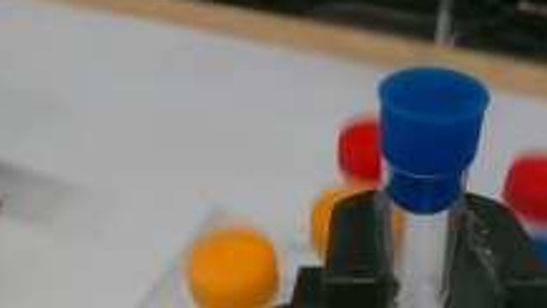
Q1. The blue-capped tube at <430, 161> is how far from the camera, in centimeters?
A1. Maybe 6.6 centimetres.

Q2. How far does the spot at <375, 11> lie from the point of view of this shot, in centimeters?
A2. The camera is 207.2 centimetres from the spot at <375, 11>.

Q3. How much distance lies between the blue-capped tube at <430, 161> and the spot at <151, 58>, point to point, in centimeters?
A3. roughly 43.8 centimetres

Q4. From where this photo was taken, how far away is the spot at <533, 118>, in centimeters?
A4. Around 37.8 centimetres.

Q5. From where the camera sits, does the spot at <342, 76> lie nearer than the spot at <116, 31>?
A5. yes

